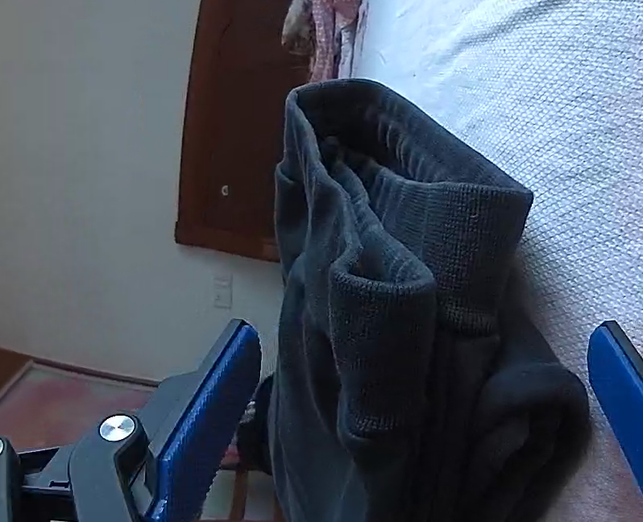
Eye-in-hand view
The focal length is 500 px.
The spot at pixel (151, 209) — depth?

2.22 m.

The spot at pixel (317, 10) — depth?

1.20 m.

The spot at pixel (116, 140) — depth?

2.12 m.

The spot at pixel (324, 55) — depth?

1.25 m.

